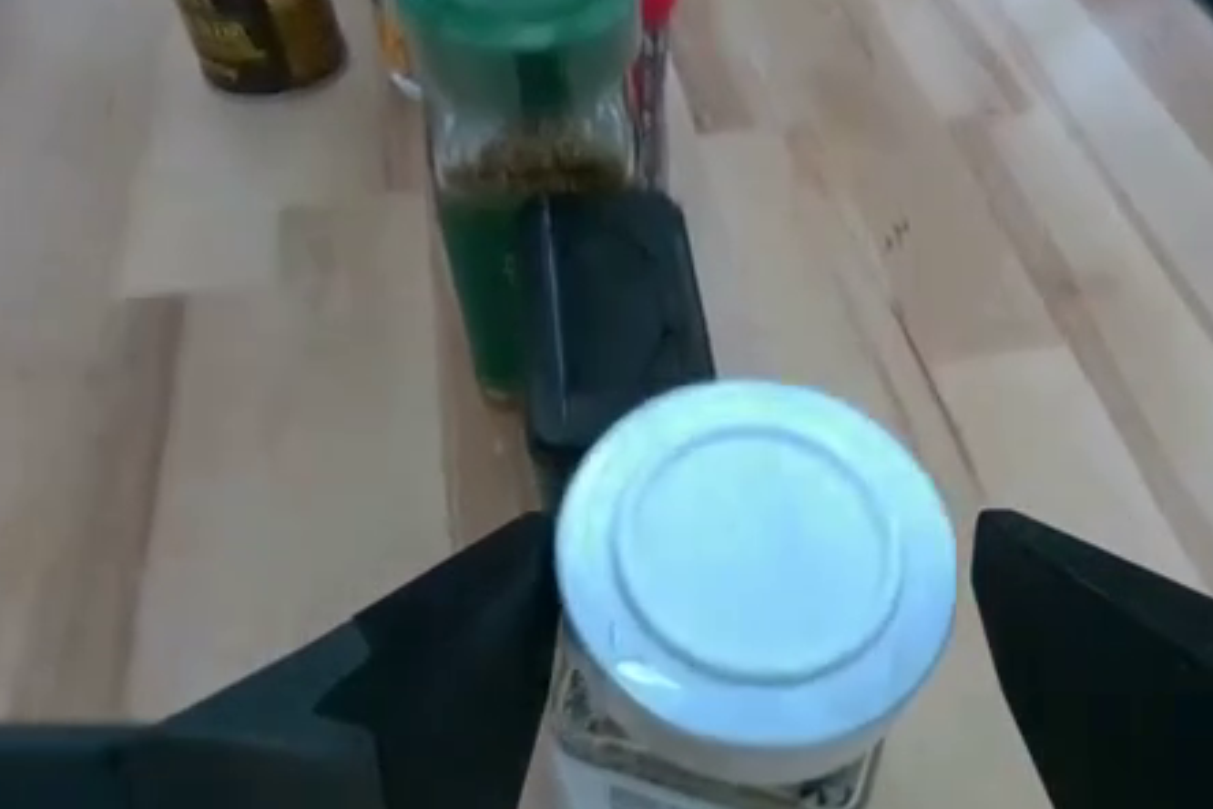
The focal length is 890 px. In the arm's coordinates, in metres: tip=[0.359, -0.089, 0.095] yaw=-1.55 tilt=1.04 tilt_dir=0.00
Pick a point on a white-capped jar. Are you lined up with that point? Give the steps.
White-capped jar: at (758, 561)
Spot straight below the gripper: (781, 558)
Gap right in the picture: about -0.004 m
Gap up in the picture: about -0.007 m
Picture right, in the arm's axes = (cos(yaw), sin(yaw)) = (cos(-1.55), sin(-1.55)) = (0.021, -1.000)
Picture up, in the arm's axes = (-sin(yaw), cos(yaw)) = (1.000, 0.021)
Move = gap right * picture right + gap up * picture up = -0.004 * (0.021, -1.000) + (-0.007) * (1.000, 0.021) = (-0.007, 0.004) m
Target = tip + move = (0.359, -0.089) + (-0.007, 0.004) = (0.352, -0.085) m
Distance to move = sqrt((-0.007)^2 + 0.004^2) = 0.008 m
Lined up (within 0.02 m)? 0.008 < 0.02, so yes
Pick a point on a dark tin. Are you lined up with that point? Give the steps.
Dark tin: at (613, 315)
Spot straight below the gripper: (781, 558)
Gap right in the picture: about -0.024 m
Gap up in the picture: about 0.051 m
Picture right, in the arm's axes = (cos(yaw), sin(yaw)) = (cos(-1.55), sin(-1.55)) = (0.021, -1.000)
Picture up, in the arm's axes = (-sin(yaw), cos(yaw)) = (1.000, 0.021)
Move = gap right * picture right + gap up * picture up = -0.024 * (0.021, -1.000) + 0.051 * (1.000, 0.021) = (0.050, 0.025) m
Target = tip + move = (0.359, -0.089) + (0.050, 0.025) = (0.409, -0.064) m
Distance to move = sqrt(0.050^2 + 0.025^2) = 0.056 m
Lined up (within 0.02 m)? 0.056 >= 0.02, so no
